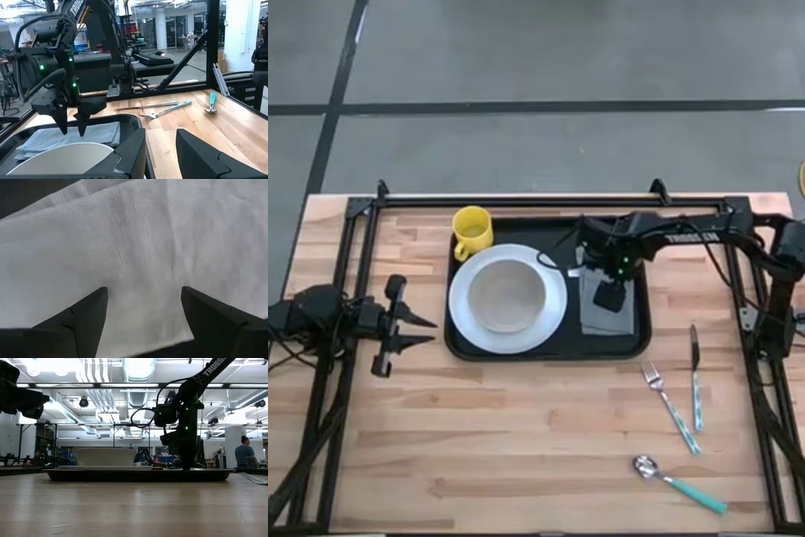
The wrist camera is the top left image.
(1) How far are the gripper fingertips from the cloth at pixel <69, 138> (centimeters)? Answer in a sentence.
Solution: From the end effector fingertips to the cloth at pixel <69, 138> it is 42.2 centimeters.
